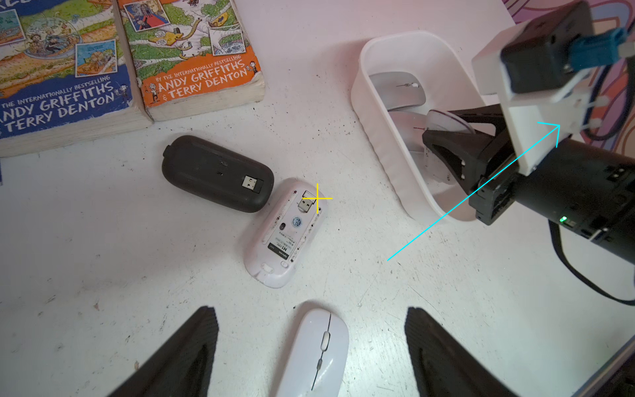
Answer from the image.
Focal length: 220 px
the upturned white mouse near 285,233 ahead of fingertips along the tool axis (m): 0.128
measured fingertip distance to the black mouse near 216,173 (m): 0.187
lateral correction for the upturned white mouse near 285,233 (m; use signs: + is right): -0.034
